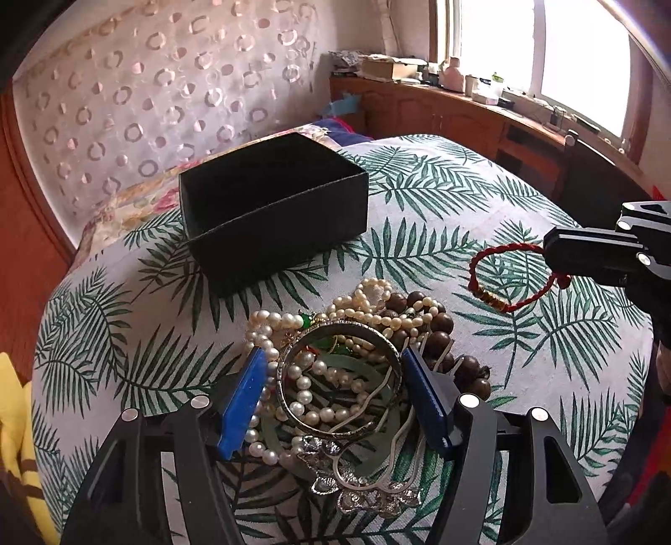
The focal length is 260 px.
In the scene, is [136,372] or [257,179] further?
[257,179]

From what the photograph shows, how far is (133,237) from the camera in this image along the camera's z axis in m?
0.234

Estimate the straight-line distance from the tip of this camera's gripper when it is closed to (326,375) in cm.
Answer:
1.3

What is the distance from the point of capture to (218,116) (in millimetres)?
1453

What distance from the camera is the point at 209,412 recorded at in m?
0.067

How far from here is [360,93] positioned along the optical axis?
4.877 ft

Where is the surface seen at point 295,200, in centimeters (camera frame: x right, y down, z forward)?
(-2.3, -5.1, 14.7)

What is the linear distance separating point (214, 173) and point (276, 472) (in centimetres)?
24.4

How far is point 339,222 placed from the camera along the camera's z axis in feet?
0.594

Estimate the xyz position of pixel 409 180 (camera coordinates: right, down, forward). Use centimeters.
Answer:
(8.4, -11.9, 26.5)

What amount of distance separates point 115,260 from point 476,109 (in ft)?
4.731

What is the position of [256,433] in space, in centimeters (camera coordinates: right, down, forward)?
(-3.8, 7.1, 10.5)

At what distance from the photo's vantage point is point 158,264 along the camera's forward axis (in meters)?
0.202

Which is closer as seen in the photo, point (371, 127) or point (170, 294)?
point (170, 294)

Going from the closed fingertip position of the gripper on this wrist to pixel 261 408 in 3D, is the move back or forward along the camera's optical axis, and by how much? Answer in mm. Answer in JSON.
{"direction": "back", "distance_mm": 21}

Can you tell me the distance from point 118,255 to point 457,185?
40.2 centimetres

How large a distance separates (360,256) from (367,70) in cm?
189.4

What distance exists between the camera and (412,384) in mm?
96

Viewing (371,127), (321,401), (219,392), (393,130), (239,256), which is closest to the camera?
(219,392)

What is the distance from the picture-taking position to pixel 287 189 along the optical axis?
254mm

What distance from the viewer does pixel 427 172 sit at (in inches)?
10.92

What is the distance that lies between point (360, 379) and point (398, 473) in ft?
0.183

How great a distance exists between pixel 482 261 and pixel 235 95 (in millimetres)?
2015

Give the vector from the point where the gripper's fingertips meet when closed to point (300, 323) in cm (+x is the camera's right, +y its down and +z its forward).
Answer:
(-1.9, -1.4, 0.9)

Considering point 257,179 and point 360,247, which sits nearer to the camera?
point 360,247

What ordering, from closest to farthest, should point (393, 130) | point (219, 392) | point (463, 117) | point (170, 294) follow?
point (219, 392) → point (170, 294) → point (463, 117) → point (393, 130)

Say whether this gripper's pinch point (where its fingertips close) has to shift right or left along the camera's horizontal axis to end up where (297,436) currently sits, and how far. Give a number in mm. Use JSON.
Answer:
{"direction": "left", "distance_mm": 18}
